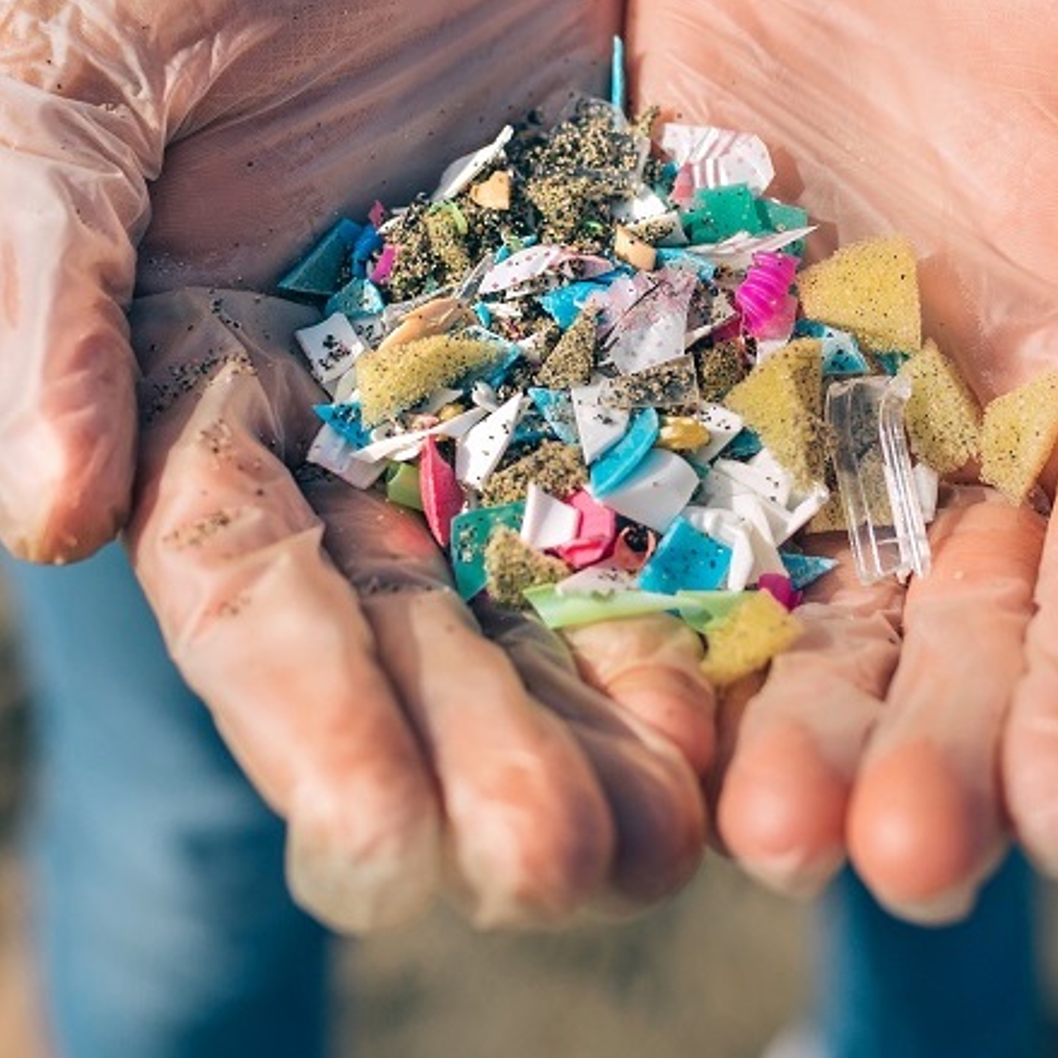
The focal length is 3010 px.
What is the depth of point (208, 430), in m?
0.386
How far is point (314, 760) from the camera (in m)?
0.357
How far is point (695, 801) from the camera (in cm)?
37.0
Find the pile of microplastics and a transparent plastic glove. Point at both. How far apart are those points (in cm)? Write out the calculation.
Pile of microplastics: pixel (642, 379), depth ≈ 43.2 cm
Transparent plastic glove: pixel (300, 95), depth ≈ 42.6 cm
Gap across the image ≈ 6.3 cm
Depth gap = 43.2 - 42.6 = 0.6 cm
Total distance = √(gap across the image² + depth gap²) = √(6.3² + 0.6²) = 6.3 cm
